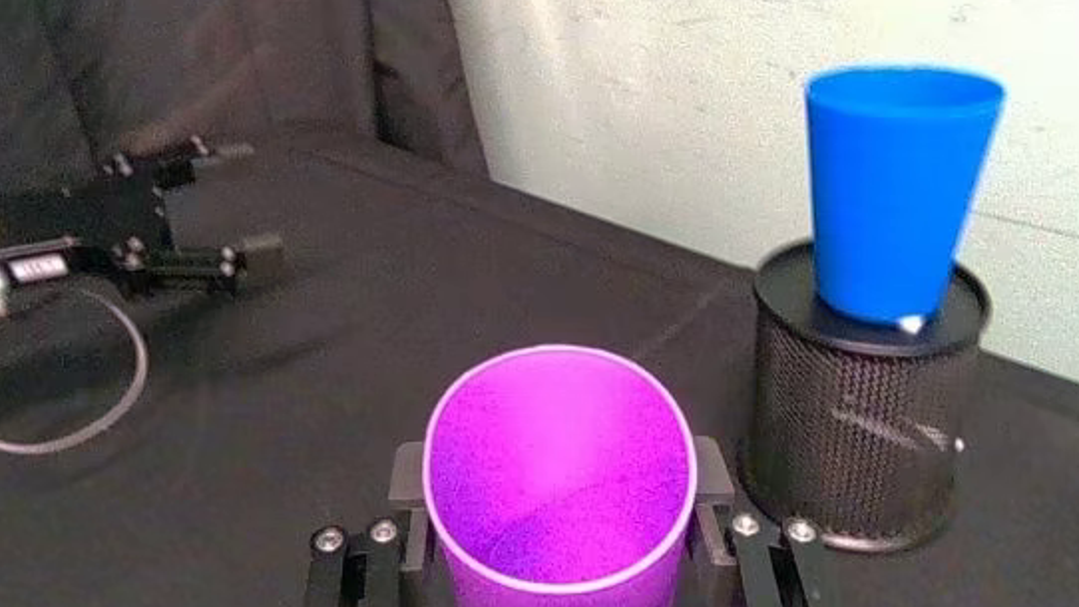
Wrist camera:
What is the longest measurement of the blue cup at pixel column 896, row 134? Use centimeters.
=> My estimate is 9.5 cm.
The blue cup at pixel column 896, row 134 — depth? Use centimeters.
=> Estimated at 24.7 cm.
